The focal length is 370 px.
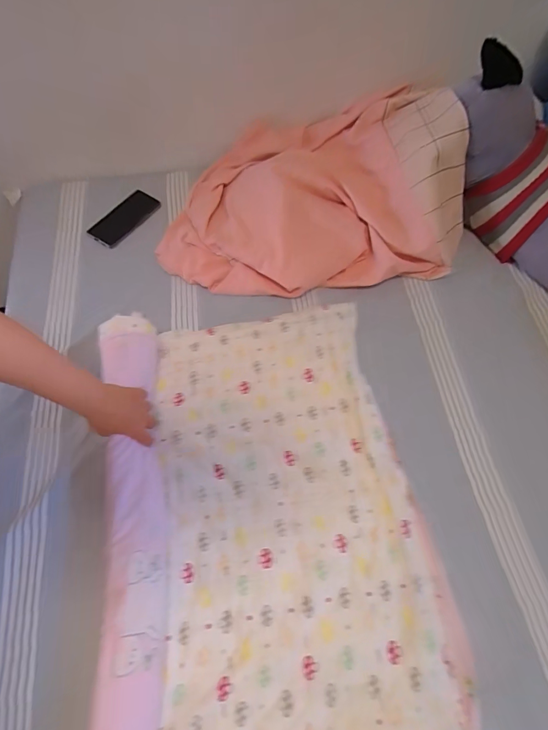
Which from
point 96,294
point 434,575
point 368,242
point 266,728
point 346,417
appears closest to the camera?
point 266,728

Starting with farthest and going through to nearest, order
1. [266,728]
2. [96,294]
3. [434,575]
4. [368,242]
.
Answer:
1. [96,294]
2. [368,242]
3. [434,575]
4. [266,728]

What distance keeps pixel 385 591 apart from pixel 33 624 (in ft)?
1.611

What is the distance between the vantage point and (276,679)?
1.582 ft

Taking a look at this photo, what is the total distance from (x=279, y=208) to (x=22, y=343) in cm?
54.2

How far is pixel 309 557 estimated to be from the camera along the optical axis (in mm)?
541

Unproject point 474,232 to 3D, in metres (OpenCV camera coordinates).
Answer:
(0.435, -0.287, 0.804)

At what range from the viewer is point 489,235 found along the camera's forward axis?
785mm

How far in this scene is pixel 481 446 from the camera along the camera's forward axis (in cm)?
63.5

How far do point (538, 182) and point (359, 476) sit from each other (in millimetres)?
635

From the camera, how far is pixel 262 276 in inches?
28.93

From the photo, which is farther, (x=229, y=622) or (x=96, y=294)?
(x=96, y=294)

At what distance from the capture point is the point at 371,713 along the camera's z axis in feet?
1.543

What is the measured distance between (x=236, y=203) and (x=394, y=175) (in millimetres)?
325

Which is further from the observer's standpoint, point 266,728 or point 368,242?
point 368,242

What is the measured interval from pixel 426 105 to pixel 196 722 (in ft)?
3.576

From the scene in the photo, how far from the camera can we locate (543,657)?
510mm

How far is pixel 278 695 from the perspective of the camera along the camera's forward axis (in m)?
0.476

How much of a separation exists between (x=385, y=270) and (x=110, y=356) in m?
0.538

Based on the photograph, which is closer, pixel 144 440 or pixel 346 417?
pixel 144 440

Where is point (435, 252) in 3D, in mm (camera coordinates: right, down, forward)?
(319, -222, 732)

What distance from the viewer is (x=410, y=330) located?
70.7 centimetres

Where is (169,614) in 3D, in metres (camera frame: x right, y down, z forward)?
(-0.143, 0.341, 0.507)
